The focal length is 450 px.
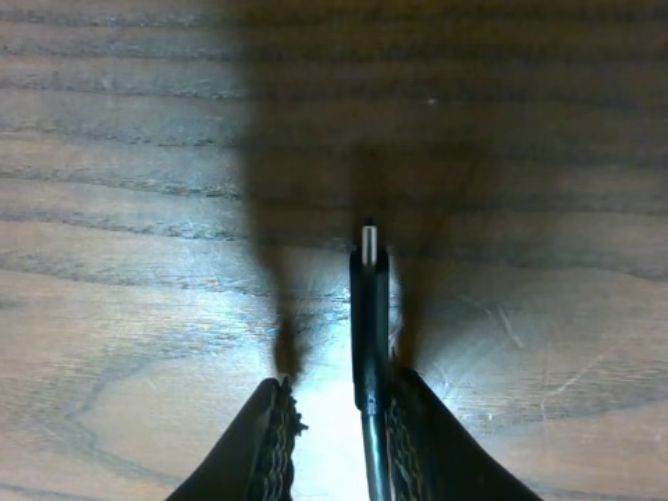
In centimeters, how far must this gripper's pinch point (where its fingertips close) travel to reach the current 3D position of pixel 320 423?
1.4

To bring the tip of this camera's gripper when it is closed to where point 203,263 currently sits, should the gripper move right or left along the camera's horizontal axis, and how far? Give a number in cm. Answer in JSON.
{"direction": "left", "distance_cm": 2.3}

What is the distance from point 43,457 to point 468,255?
0.13 meters

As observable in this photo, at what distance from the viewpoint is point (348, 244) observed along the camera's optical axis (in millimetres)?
83

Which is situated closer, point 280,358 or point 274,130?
point 274,130

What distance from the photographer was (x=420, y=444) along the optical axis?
0.07m

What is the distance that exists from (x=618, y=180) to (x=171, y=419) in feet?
0.35

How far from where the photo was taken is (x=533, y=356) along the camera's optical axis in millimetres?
92

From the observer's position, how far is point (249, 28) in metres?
0.07

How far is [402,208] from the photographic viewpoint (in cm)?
7.8

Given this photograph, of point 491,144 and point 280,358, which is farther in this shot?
point 280,358

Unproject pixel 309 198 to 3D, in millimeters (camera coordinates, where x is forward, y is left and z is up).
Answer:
(79, 4, 9)

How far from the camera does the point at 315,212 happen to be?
8.0 cm

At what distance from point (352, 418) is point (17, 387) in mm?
84

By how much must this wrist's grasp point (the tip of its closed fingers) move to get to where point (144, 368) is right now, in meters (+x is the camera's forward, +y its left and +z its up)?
(0.008, 0.041, 0.007)

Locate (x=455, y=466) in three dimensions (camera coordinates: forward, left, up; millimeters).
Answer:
(61, -16, -29)

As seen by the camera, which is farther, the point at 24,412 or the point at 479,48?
the point at 24,412

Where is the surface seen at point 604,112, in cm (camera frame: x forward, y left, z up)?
(6.8, -4.1, 2.1)

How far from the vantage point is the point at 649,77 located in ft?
0.21

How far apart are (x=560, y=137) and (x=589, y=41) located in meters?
0.01

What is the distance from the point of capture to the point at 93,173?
0.08m

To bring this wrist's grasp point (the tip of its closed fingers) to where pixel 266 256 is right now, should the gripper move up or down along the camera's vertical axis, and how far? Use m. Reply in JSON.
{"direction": "up", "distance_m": 0.033}

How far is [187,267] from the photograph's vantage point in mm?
88

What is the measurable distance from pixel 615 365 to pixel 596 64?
0.06 meters

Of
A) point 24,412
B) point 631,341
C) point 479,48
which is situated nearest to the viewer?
point 479,48

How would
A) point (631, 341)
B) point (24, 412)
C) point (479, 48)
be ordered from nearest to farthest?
point (479, 48) → point (631, 341) → point (24, 412)
